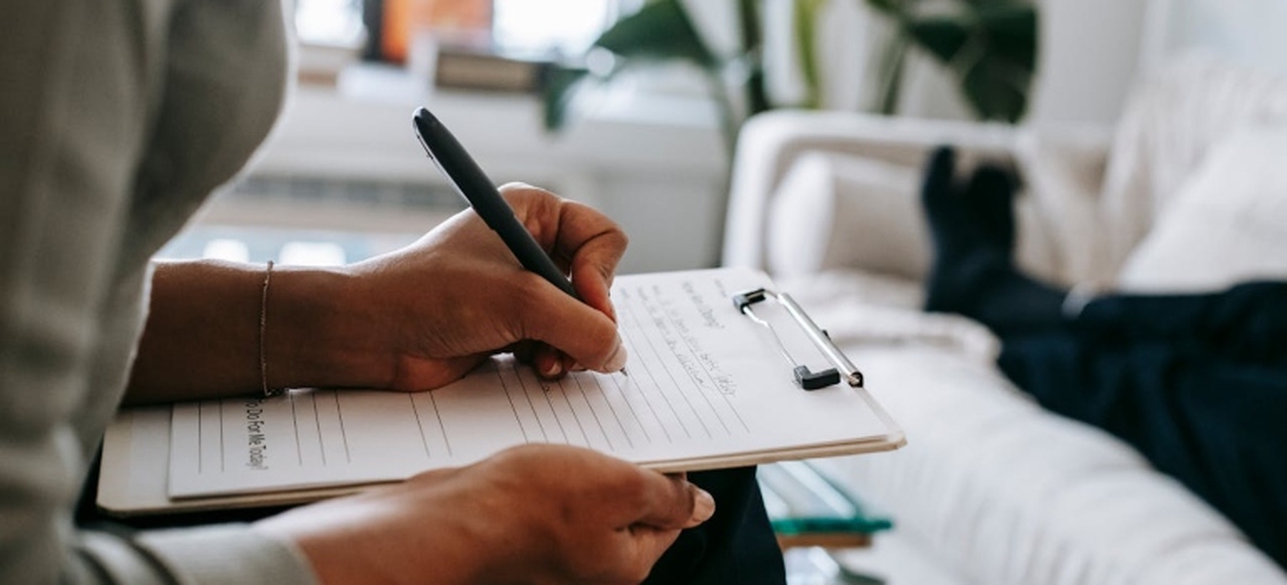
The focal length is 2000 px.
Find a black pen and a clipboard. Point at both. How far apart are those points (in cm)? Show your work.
Black pen: at (485, 198), depth ≈ 79.4 cm
Clipboard: at (505, 390), depth ≈ 81.2 cm
Gap in the image plane ≈ 7.8 cm
Depth gap = 81.2 − 79.4 = 1.8 cm
Total distance = √(gap in the image plane² + depth gap²) = √(7.8² + 1.8²) = 8.0 cm
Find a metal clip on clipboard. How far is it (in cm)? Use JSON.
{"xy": [813, 336], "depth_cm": 85.3}
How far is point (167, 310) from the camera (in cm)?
80.4
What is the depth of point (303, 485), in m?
0.721
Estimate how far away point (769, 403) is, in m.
0.794
